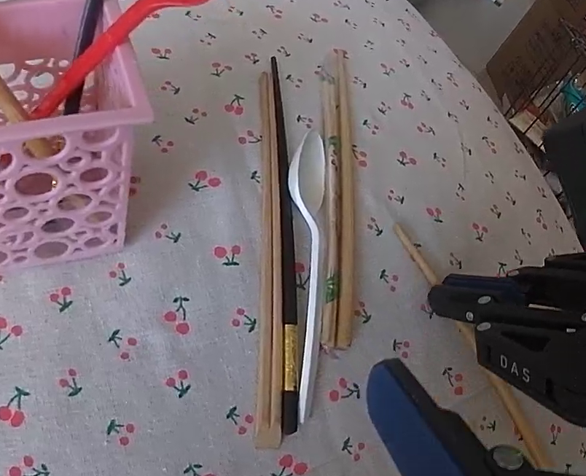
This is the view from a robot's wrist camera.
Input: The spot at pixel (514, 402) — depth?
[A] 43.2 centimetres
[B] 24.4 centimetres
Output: [B]
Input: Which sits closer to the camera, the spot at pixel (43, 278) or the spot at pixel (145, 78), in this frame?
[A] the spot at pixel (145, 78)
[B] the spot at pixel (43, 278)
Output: [B]
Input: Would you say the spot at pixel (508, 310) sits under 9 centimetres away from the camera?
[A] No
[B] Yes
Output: [A]
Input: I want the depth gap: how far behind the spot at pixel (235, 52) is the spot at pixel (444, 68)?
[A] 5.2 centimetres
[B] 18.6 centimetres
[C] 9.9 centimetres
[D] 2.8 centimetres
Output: [C]
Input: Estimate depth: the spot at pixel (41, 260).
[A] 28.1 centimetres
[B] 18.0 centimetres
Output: [B]
